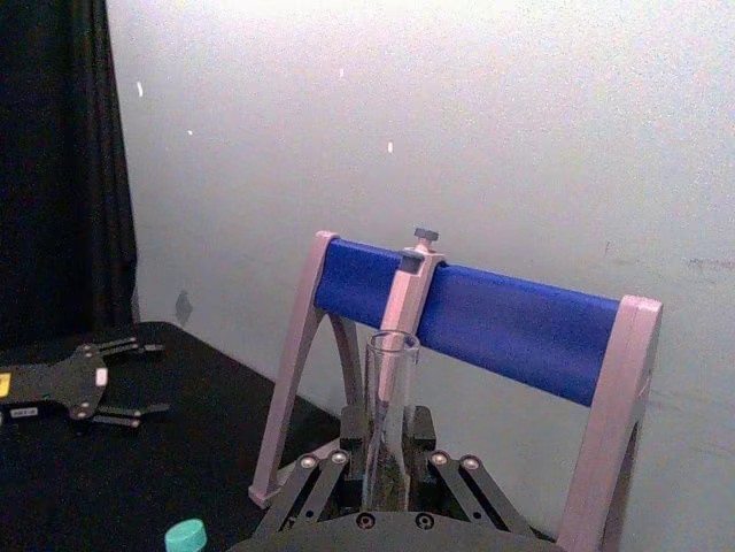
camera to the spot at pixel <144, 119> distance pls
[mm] Around 864 mm.
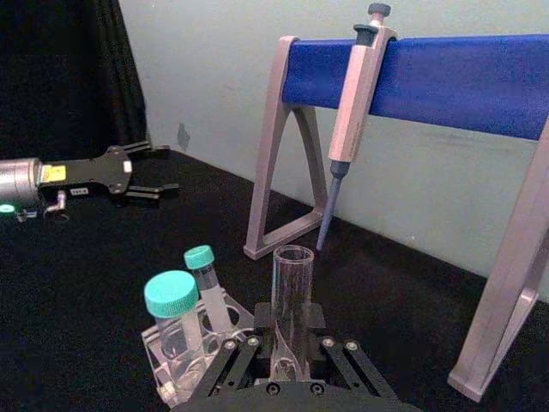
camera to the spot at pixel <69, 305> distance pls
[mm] Around 398 mm.
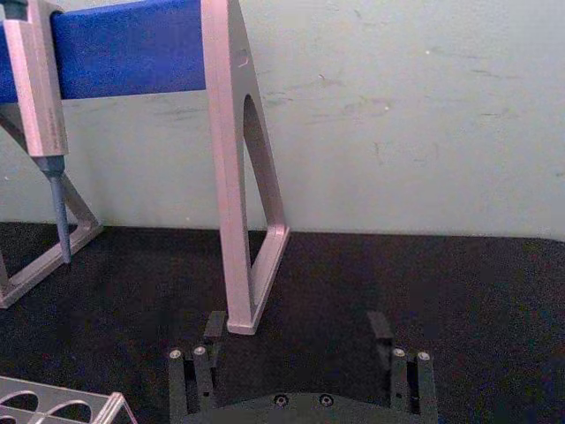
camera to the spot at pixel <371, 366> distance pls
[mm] Around 272 mm.
